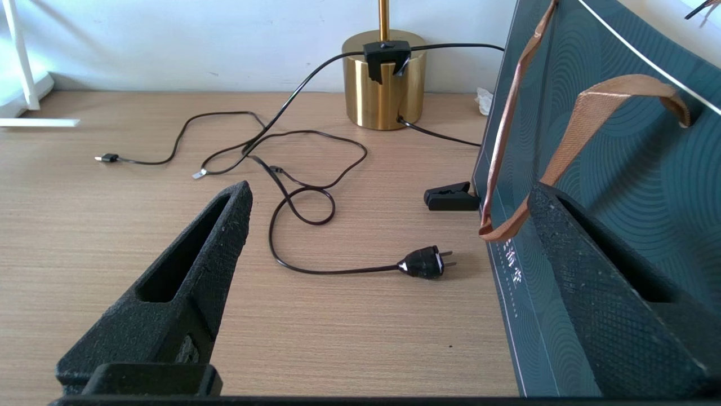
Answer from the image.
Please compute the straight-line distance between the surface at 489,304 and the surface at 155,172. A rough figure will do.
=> Approximately 45 cm.
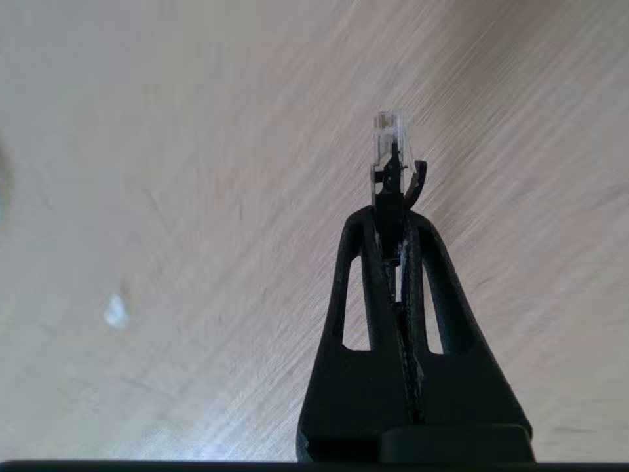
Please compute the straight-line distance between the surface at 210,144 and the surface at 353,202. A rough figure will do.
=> Approximately 6 cm.
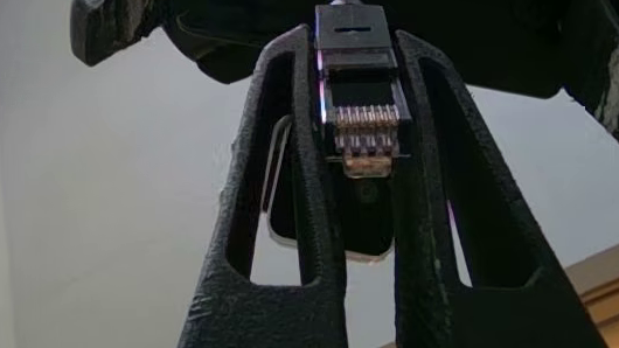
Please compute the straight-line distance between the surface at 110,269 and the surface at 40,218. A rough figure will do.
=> Approximately 34 cm.
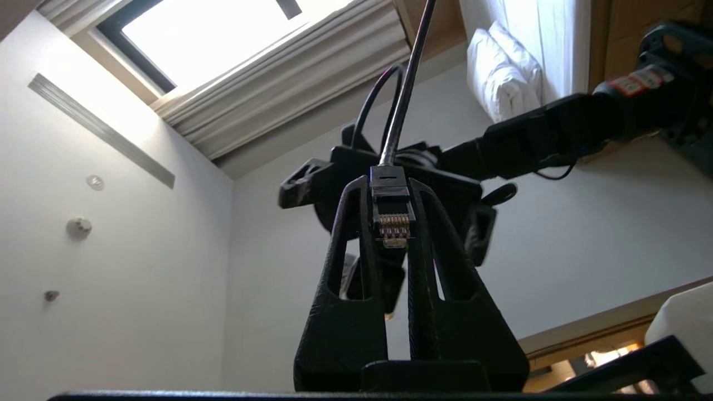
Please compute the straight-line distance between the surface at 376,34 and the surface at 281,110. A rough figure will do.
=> Approximately 82 cm.
